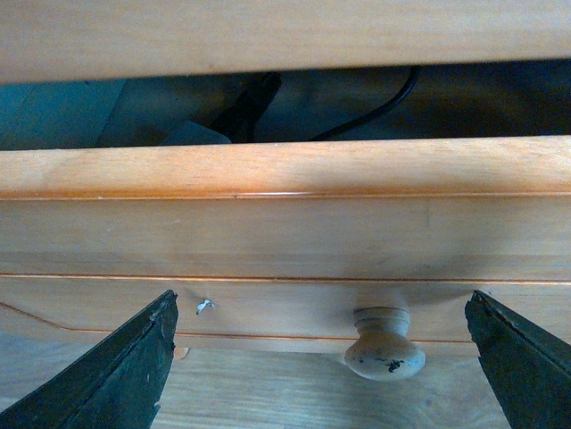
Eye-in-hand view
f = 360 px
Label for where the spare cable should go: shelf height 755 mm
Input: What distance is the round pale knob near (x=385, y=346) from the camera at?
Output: 0.100 m.
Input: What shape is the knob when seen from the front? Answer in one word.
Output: Round
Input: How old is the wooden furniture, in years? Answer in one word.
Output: Unknown
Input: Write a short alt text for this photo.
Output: A robot gripper's dark fingers reach toward a pale wooden drawer front below an open space holding a black cable.
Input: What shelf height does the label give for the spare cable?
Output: The label gives a shelf height of 755 mm.
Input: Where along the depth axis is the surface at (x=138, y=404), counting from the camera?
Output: 0.077 m.
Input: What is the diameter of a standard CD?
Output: About 12 centimetres.
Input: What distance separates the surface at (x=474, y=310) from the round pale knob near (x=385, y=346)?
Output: 0.025 m.
